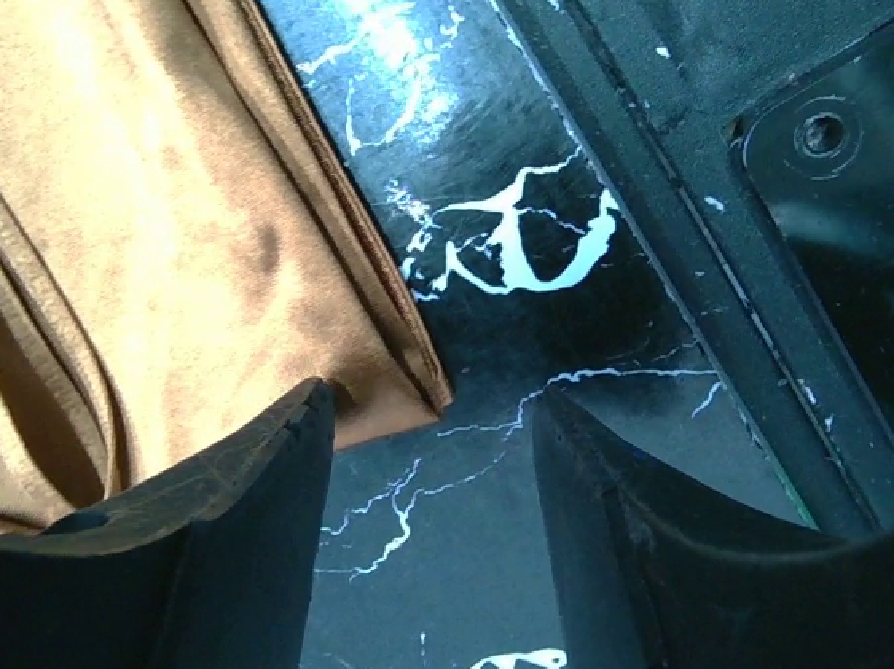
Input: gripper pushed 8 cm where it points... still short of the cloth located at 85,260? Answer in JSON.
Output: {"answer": false}
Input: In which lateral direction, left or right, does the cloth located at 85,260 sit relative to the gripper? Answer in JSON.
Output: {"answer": "left"}
